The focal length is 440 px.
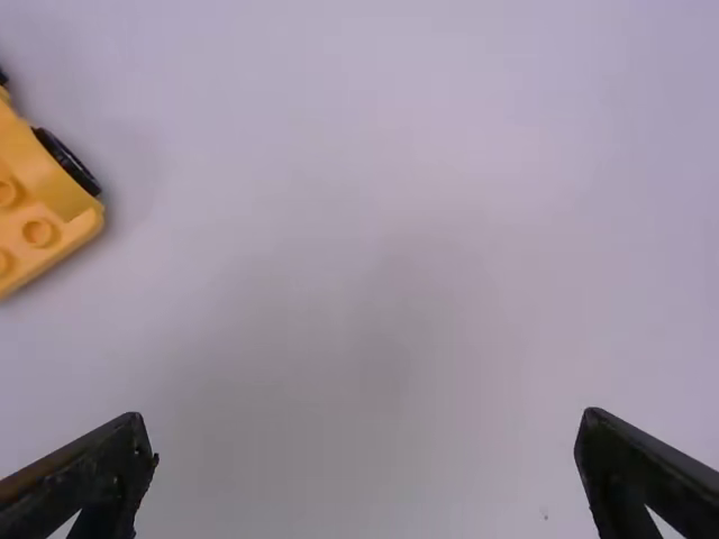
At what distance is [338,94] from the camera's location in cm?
18.8

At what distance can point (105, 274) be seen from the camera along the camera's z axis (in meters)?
0.164

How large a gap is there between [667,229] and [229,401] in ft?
0.766

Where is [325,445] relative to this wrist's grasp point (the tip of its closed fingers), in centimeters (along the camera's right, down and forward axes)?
(-1.6, 3.6, 8.8)

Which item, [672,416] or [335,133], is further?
[672,416]

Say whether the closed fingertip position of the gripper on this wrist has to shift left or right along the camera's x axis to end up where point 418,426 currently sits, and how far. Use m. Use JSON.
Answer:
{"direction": "right", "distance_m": 0.025}

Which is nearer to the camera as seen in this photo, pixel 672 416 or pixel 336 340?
pixel 336 340

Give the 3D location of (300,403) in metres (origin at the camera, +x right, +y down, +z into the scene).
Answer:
(-0.025, 0.053, 0.181)

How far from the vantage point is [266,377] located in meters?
0.178

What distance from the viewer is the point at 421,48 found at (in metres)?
0.198

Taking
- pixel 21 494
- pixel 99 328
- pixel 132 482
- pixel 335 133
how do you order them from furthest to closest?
pixel 335 133 > pixel 99 328 > pixel 132 482 > pixel 21 494

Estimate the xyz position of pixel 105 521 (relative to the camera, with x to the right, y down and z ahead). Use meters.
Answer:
(-0.048, 0.046, 0.081)

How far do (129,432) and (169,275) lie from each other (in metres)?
0.092

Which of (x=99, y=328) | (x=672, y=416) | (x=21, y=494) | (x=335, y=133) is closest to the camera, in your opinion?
(x=21, y=494)

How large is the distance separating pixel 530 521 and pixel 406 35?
0.232 m

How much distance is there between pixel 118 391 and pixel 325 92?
0.145 meters

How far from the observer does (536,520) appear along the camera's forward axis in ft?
0.677

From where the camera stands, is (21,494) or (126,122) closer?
(21,494)

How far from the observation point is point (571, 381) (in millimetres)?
213

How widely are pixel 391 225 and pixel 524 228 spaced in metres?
0.066

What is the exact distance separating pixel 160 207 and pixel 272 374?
0.259 ft

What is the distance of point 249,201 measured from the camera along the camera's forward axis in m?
0.178

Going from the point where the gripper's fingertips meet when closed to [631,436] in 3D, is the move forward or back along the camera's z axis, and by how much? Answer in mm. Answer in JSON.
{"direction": "back", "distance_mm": 18}

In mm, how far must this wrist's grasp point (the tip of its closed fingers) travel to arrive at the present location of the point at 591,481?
47

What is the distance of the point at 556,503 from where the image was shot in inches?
8.24

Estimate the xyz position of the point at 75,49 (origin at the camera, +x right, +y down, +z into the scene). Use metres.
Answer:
(-0.107, -0.084, 0.164)

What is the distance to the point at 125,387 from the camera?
0.541 feet
